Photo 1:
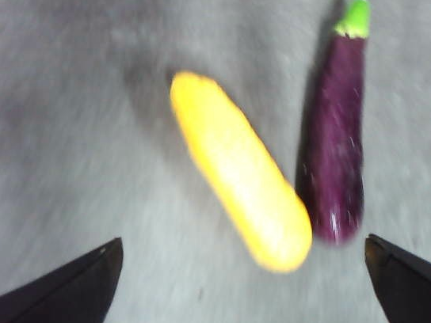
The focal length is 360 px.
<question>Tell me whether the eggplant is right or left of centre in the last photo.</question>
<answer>right</answer>
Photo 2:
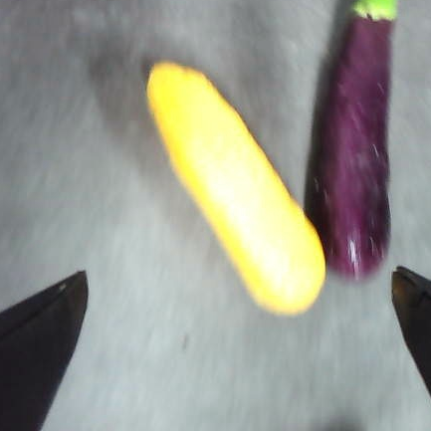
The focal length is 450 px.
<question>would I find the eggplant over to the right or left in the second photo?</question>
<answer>right</answer>
